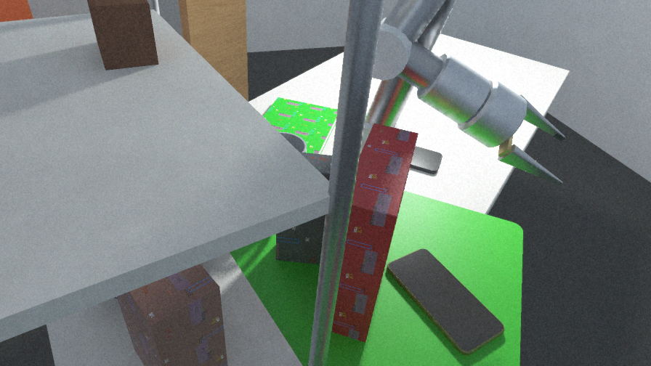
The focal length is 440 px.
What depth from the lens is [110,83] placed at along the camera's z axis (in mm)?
405

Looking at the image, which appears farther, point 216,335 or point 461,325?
point 461,325

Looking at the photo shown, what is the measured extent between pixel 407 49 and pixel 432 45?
7.6 cm

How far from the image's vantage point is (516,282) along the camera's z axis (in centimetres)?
63.3

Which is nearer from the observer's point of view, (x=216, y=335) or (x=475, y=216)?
(x=216, y=335)

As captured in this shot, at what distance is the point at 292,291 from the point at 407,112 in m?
0.571

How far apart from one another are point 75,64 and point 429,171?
597mm

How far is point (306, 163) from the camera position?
333 millimetres

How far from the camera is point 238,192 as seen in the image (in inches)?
11.80

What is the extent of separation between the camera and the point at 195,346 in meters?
0.395

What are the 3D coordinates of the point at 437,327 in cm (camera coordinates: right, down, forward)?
(14.3, 18.5, 56.3)

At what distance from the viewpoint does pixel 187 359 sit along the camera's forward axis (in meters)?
0.397

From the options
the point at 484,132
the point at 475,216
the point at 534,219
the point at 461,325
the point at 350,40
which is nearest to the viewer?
the point at 350,40

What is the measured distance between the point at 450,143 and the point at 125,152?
2.374 feet

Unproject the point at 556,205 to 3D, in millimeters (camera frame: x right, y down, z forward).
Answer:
(1193, 118, 2269)

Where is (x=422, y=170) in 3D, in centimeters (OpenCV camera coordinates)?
(18.2, -2.4, 82.7)

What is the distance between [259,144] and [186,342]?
185 mm

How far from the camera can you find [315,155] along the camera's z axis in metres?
0.554

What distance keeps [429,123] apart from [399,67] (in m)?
0.433

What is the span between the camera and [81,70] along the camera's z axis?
420 mm

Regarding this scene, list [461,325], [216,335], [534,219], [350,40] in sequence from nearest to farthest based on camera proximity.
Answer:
1. [350,40]
2. [216,335]
3. [461,325]
4. [534,219]

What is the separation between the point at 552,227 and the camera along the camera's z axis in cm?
213.2
